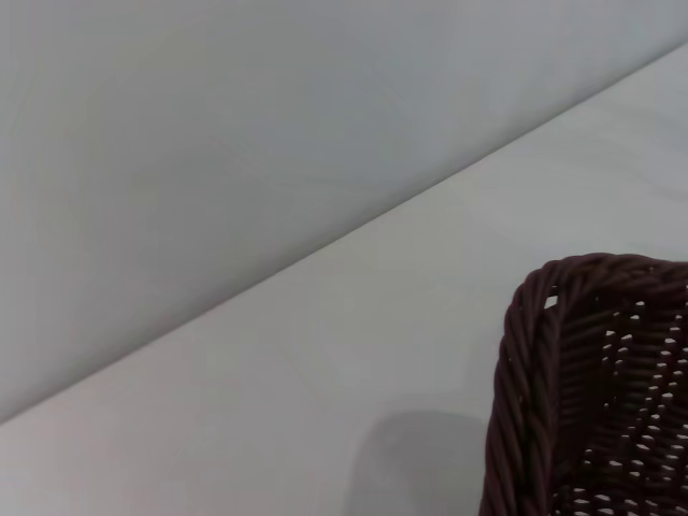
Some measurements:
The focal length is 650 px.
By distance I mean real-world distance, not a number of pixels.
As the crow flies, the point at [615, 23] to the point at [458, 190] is 218 mm.
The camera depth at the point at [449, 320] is 382 mm.
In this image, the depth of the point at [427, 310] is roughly 389 mm.
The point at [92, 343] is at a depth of 350 mm.
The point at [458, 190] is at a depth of 473 mm.
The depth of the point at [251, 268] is 406 mm.
